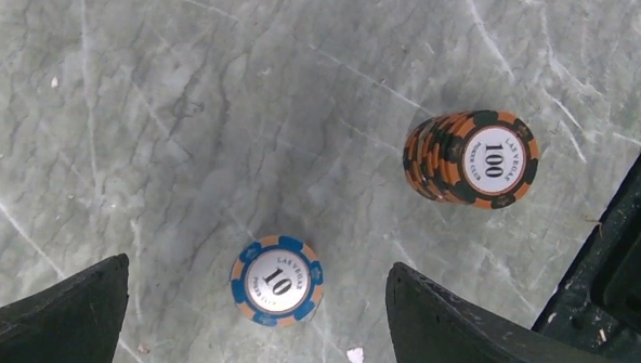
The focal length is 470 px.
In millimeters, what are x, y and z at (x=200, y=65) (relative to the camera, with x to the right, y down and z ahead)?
(-52, -50, 200)

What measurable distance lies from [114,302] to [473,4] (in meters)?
0.198

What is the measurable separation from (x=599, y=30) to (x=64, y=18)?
243 mm

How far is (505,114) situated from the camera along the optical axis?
0.648 feet

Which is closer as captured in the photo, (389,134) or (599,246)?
(389,134)

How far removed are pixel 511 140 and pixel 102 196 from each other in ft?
0.566

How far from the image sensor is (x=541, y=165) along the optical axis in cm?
23.7

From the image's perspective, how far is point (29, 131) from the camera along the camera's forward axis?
0.186 meters

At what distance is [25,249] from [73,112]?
0.206 feet

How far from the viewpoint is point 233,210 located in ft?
0.675

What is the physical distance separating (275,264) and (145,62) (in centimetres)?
10.2

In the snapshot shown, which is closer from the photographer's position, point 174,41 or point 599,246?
point 174,41

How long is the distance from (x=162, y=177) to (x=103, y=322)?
0.297ft

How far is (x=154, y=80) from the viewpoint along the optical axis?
0.644ft

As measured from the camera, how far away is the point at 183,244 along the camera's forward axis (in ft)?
0.662

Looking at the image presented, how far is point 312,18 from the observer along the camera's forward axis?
0.687 feet

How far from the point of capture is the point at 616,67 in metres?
0.242

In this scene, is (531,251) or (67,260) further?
(531,251)

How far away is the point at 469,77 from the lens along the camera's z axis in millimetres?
226

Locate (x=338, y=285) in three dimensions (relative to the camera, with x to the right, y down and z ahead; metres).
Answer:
(0.008, 0.049, 0.218)

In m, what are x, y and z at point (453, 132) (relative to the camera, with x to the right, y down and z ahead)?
(0.053, -0.019, 0.196)

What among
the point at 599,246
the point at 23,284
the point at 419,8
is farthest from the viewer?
the point at 599,246

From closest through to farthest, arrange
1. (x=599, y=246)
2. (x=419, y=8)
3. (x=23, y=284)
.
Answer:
(x=23, y=284), (x=419, y=8), (x=599, y=246)
